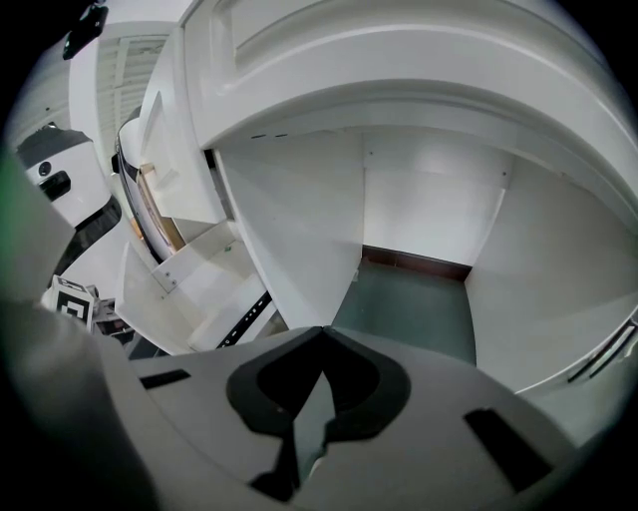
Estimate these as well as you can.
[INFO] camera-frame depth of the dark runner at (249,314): 213 mm.
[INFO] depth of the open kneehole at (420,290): 622 mm.
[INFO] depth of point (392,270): 741 mm.
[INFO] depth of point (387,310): 571 mm.
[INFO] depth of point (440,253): 603 mm.
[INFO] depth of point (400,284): 665 mm.
